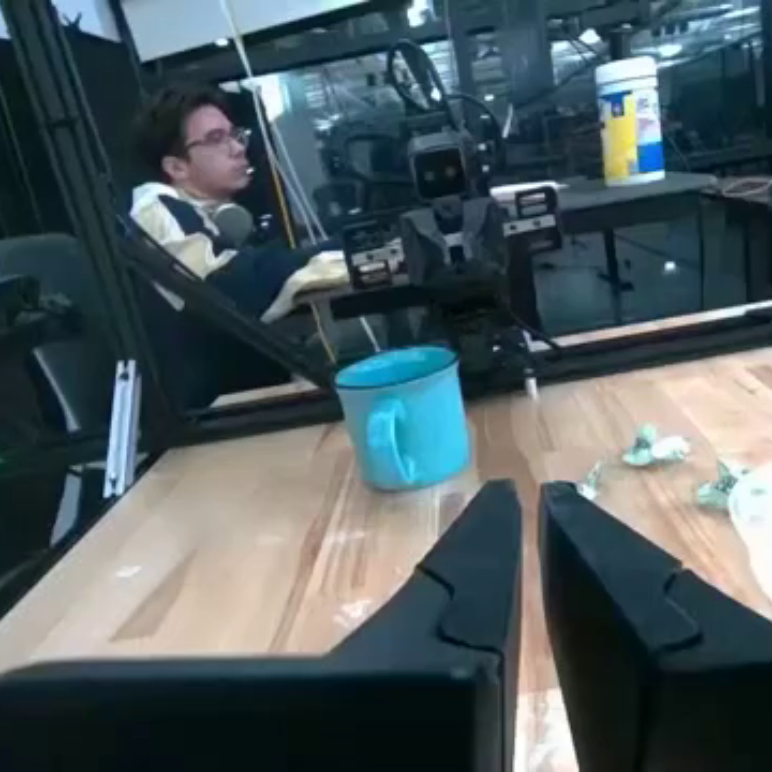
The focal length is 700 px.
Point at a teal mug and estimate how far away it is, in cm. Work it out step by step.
Pixel: (399, 387)
Opposite edges: (349, 430), (462, 407)
Size in pixels = sqrt((462 - 349)^2 + (430 - 407)^2) = 115 px
Real size ≈ 9.4 cm
Distance = focal length * real size / size in pixels = 700 * 9.4 / 115 = 57.2 cm
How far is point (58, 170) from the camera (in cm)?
68.6
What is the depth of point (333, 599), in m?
0.444
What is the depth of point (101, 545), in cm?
57.0
